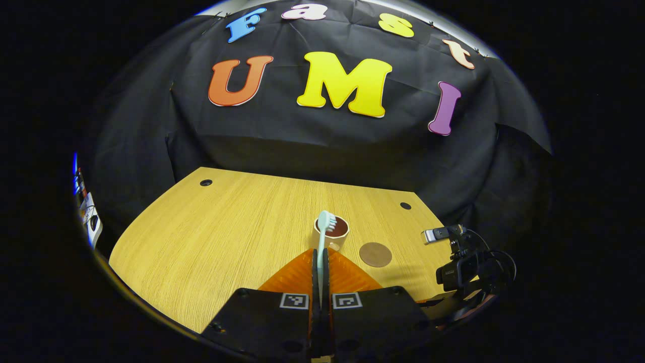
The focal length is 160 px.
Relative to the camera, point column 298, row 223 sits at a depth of 0.397 metres.
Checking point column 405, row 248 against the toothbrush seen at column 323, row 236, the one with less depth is the toothbrush seen at column 323, row 236.
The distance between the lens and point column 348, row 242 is 0.360 metres.
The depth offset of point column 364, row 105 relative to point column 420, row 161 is -0.104 metres.
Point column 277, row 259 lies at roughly 0.284 metres from the camera.
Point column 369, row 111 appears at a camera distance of 0.522 metres.
